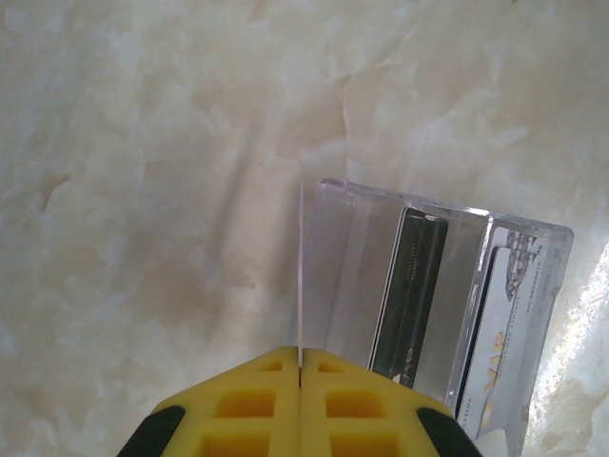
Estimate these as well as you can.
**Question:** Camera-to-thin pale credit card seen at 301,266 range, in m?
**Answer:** 0.198 m

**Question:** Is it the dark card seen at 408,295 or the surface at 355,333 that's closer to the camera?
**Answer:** the dark card seen at 408,295

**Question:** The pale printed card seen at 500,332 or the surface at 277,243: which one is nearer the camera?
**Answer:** the pale printed card seen at 500,332

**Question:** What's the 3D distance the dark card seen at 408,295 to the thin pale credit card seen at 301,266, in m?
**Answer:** 0.067 m

